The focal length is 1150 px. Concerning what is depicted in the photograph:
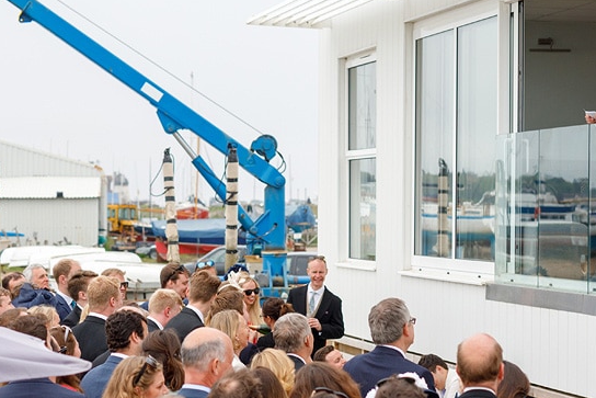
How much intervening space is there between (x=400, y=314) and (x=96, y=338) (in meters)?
2.23

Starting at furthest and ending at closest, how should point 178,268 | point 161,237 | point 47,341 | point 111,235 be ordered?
point 111,235, point 161,237, point 178,268, point 47,341

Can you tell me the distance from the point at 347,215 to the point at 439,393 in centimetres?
523

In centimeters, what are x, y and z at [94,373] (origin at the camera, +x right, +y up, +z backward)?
(-107, -91, -595)

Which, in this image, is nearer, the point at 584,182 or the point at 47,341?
the point at 47,341

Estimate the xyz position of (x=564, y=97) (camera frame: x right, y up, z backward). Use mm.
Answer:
(2744, 1044, -12044)

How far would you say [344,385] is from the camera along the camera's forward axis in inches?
187

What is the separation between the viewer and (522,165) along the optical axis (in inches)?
356

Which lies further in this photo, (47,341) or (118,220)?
(118,220)

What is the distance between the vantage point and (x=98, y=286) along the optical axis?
721cm

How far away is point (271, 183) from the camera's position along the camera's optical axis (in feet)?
84.9

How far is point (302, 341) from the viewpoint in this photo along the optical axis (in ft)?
21.5

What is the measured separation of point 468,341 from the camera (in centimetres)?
466

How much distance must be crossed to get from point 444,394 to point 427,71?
4014 mm

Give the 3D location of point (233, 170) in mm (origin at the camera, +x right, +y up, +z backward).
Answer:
(-1423, 626, -25445)

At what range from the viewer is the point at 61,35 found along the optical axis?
23398 mm

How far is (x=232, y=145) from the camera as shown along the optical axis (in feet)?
83.9

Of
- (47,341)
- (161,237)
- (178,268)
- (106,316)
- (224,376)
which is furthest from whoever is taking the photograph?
(161,237)

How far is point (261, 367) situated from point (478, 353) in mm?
1047

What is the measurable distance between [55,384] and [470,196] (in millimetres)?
5655

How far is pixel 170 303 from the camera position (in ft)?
26.9

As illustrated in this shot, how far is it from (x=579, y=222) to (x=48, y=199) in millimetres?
56770

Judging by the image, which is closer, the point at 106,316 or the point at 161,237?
the point at 106,316
